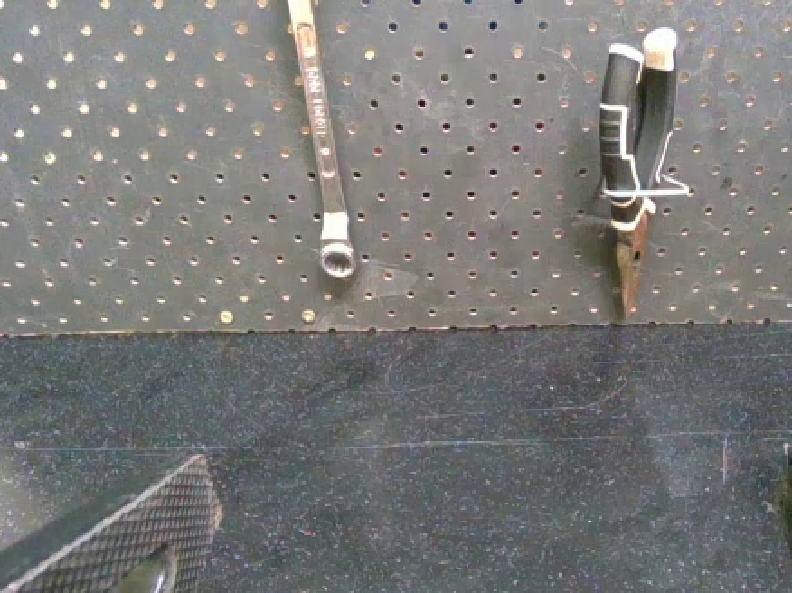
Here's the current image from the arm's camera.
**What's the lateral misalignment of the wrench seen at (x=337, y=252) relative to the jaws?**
10 centimetres to the left

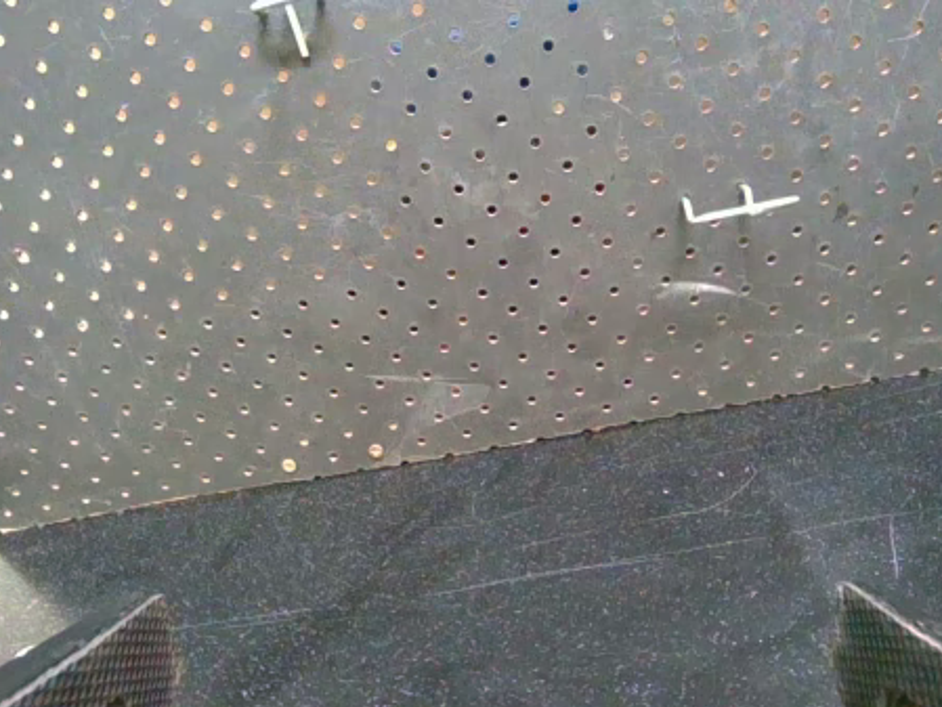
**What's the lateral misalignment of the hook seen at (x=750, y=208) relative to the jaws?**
11 centimetres to the right

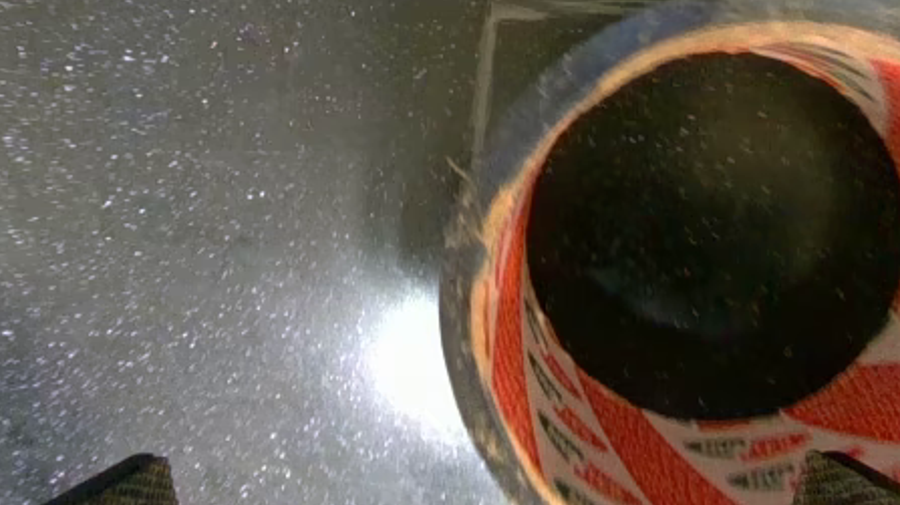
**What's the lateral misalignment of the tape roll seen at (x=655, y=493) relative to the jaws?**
3 centimetres to the right

